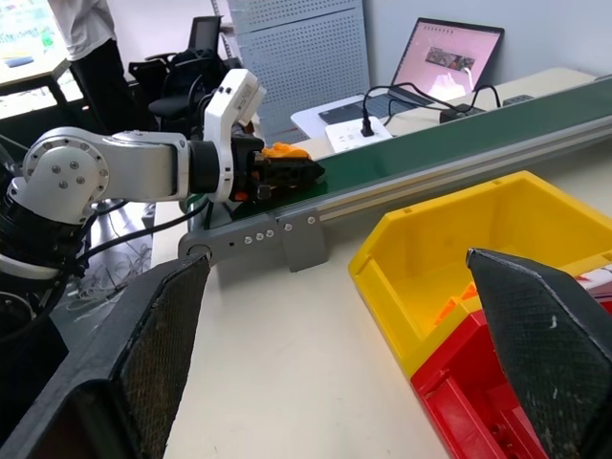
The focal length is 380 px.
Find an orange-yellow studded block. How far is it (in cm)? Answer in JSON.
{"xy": [408, 268], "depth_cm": 34.5}
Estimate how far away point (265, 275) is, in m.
0.401
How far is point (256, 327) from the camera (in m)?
0.349
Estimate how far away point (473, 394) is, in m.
0.250
